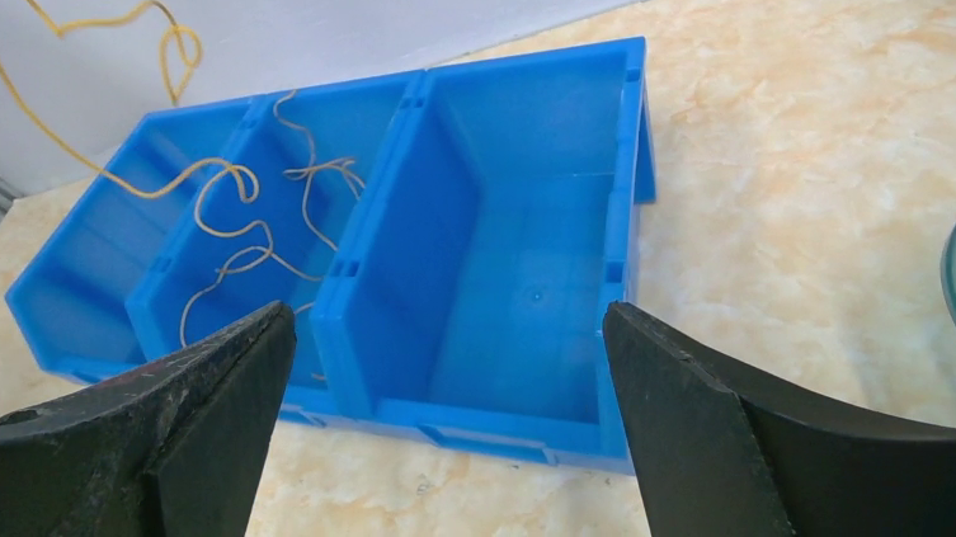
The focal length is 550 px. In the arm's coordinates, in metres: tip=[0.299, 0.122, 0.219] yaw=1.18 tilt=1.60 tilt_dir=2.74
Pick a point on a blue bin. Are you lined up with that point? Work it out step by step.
Blue bin: pixel (486, 260)
Going straight down, the gripper lands at: (593, 513)
Gap right in the picture ≈ -0.051 m
Gap up in the picture ≈ 0.180 m
Picture right, in the arm's axes = (cos(yaw), sin(yaw)) = (cos(1.18), sin(1.18)) = (0.381, 0.925)
Picture up, in the arm's axes = (-sin(yaw), cos(yaw)) = (-0.925, 0.381)
Move = gap right × picture right + gap up × picture up = -0.051 × (0.381, 0.925) + 0.180 × (-0.925, 0.381) = (-0.186, 0.021) m
Goal = tip + move = (0.299, 0.122) + (-0.186, 0.021) = (0.113, 0.143) m
Length of the move = √((-0.186)² + 0.021²) = 0.187 m
Lined up (within 0.02 m)? 0.187 ≥ 0.02, so no
